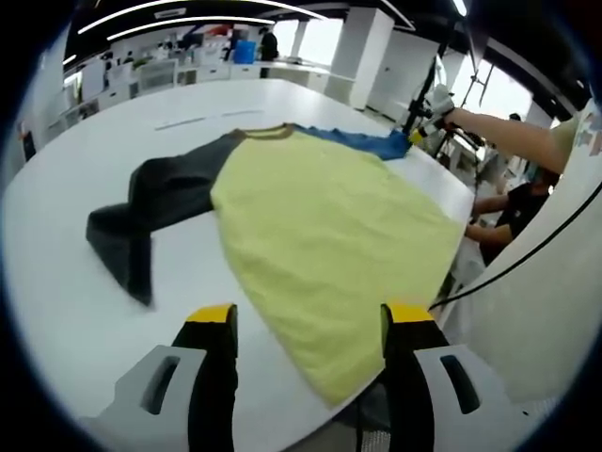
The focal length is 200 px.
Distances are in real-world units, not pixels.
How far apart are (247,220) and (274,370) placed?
0.153m

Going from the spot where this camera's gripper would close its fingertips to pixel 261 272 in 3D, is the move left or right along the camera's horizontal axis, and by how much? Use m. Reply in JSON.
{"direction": "left", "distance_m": 0.041}

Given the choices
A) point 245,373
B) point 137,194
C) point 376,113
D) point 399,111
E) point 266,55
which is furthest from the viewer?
point 376,113

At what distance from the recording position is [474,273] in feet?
1.875

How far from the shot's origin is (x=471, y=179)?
1.456 meters

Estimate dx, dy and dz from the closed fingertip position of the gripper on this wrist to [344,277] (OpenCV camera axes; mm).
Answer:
(39, 6, 71)

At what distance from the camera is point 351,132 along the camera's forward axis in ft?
1.660

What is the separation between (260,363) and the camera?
4.92 inches

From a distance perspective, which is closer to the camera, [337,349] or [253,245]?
[337,349]

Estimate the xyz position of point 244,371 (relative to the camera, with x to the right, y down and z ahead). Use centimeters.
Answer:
(-5.0, 11.6, 11.7)

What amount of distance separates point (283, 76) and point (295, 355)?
3.577 m

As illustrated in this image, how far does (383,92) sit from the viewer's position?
3.864 m

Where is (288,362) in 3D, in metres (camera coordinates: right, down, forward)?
(-0.016, 0.112, 0.131)

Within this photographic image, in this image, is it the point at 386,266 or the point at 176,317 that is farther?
the point at 386,266

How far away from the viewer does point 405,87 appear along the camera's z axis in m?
3.403

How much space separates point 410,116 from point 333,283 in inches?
34.58

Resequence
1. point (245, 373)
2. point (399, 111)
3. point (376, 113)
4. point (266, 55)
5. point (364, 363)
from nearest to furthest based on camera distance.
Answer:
point (245, 373), point (364, 363), point (266, 55), point (399, 111), point (376, 113)

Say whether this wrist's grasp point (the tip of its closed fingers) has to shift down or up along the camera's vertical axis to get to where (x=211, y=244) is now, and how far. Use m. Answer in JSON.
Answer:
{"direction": "up", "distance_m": 0.027}

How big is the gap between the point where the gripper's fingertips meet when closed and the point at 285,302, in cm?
4.8

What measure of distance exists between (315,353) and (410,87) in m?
5.031

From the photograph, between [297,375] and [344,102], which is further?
[344,102]

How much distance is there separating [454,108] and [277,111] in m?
0.490

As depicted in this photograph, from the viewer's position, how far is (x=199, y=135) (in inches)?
13.22

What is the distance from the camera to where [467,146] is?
1435 millimetres

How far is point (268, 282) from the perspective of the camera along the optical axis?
0.174m

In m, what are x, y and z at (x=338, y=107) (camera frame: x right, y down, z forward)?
(0.116, -0.445, 0.690)

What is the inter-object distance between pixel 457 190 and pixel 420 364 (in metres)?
0.568
